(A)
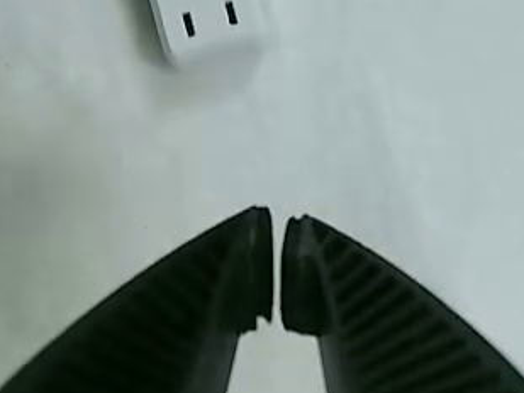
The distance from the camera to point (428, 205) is 22 centimetres.
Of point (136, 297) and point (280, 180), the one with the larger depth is point (280, 180).
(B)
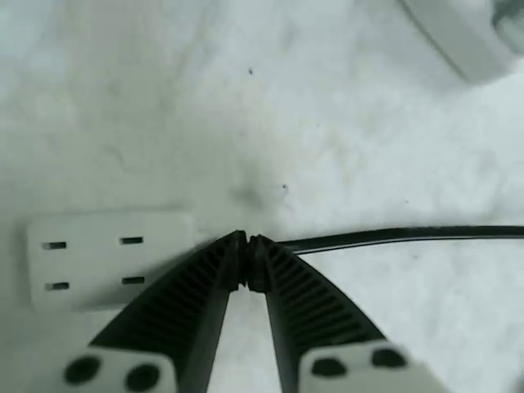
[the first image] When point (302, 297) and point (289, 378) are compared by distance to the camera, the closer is point (302, 297).
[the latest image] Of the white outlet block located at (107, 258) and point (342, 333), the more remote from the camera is the white outlet block located at (107, 258).
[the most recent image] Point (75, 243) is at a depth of 13 centimetres.
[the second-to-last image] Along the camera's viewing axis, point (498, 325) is 23 centimetres out.
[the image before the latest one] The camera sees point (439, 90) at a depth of 22 centimetres.
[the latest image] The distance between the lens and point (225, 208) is 13 centimetres.
